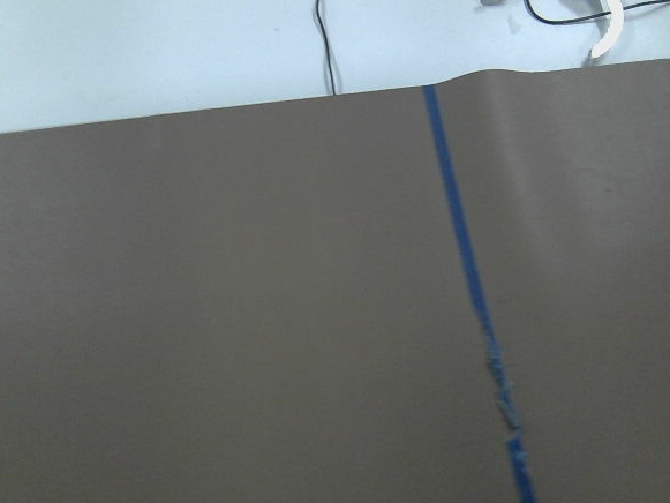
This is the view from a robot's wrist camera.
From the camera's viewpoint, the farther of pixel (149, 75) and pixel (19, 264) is pixel (149, 75).
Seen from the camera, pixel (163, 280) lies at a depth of 411 millimetres.
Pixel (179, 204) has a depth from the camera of 431 millimetres.
